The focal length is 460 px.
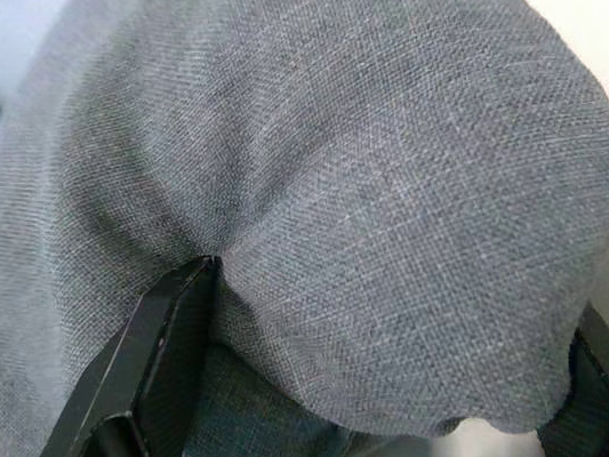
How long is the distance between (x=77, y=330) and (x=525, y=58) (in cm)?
9.7

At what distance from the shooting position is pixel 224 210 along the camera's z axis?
9.5 centimetres

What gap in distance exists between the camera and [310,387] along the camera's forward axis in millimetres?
87

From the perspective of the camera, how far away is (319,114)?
0.081m

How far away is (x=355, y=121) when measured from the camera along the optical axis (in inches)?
3.08

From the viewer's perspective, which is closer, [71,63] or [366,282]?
[366,282]

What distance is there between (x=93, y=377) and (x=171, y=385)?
0.044 feet

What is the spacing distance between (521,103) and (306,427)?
7.9cm

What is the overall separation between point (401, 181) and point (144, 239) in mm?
58

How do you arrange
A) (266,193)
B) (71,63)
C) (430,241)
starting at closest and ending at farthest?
1. (430,241)
2. (266,193)
3. (71,63)

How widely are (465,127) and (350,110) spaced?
0.020 meters

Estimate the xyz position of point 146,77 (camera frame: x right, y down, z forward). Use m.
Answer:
(-0.033, -0.032, 0.098)

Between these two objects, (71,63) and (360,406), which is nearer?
(360,406)

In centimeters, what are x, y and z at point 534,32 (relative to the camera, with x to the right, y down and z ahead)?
(3.7, -3.2, 7.2)

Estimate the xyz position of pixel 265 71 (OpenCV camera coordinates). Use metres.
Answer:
(-0.007, -0.029, 0.086)

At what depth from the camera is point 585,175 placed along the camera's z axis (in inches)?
2.66

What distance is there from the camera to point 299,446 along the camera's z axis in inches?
4.13

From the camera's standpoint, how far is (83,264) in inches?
3.79

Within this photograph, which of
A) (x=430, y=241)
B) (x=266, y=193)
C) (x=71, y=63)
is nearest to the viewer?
(x=430, y=241)

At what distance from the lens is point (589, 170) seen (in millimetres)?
68

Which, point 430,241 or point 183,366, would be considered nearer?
point 430,241

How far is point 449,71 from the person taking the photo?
0.073 meters

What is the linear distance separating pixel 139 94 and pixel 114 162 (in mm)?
16
